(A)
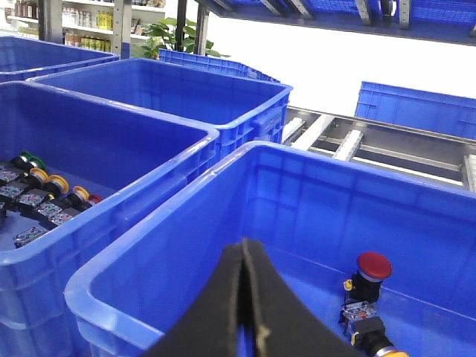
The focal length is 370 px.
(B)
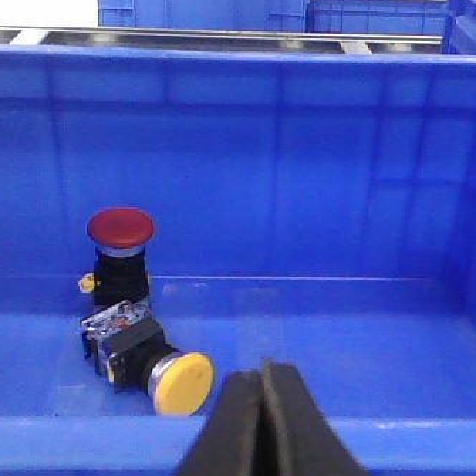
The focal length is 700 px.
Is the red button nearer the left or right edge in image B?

left

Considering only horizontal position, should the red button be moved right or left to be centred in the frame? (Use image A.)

left

